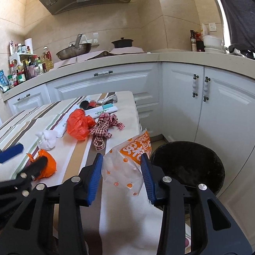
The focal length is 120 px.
- Figure out whether the black bin at (x=188, y=166) or the surface at (x=157, y=143) is nearer the camera.
- the black bin at (x=188, y=166)
- Depth-wise, which is further back, the surface at (x=203, y=63) or the surface at (x=42, y=134)?
- the surface at (x=203, y=63)
- Estimate the camera's range to the surface at (x=158, y=224).
- around 0.090 meters
- Depth to the surface at (x=176, y=169), please.
- around 0.463 meters
